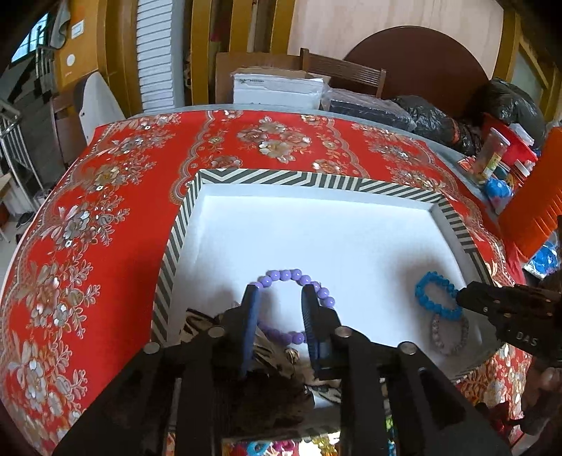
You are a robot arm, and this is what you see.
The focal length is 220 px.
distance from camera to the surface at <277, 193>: 237 mm
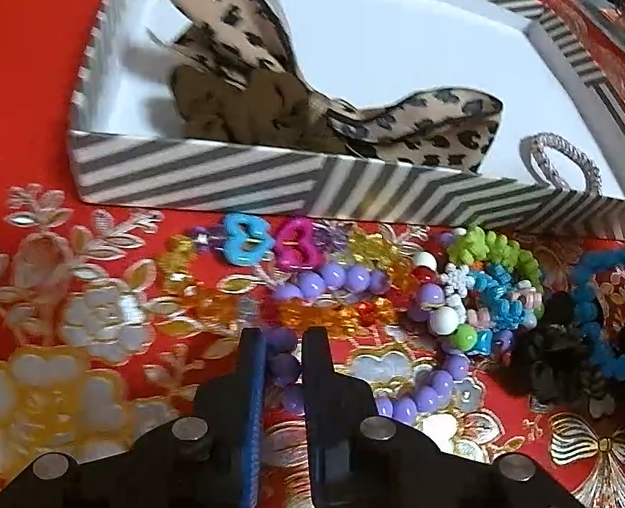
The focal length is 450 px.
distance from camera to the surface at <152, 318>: 135 mm
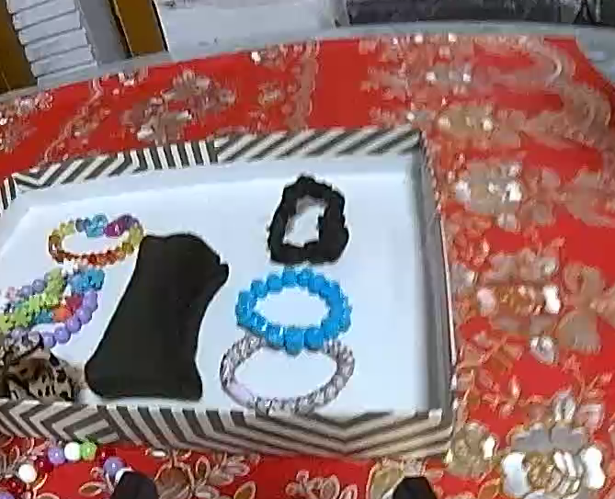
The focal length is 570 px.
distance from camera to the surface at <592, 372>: 247 mm
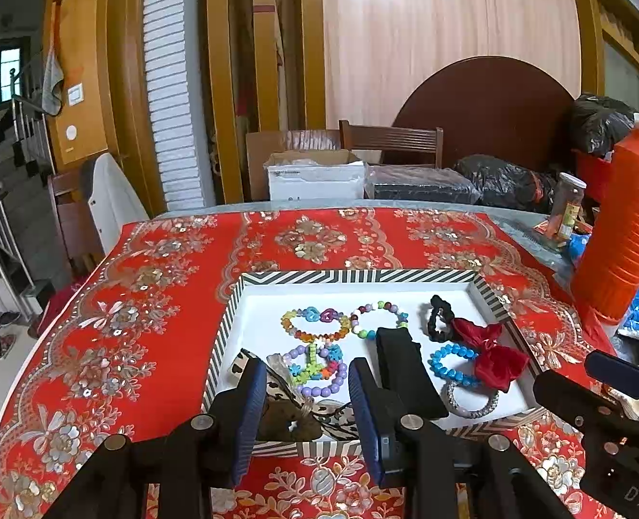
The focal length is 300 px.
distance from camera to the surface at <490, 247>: 525 mm
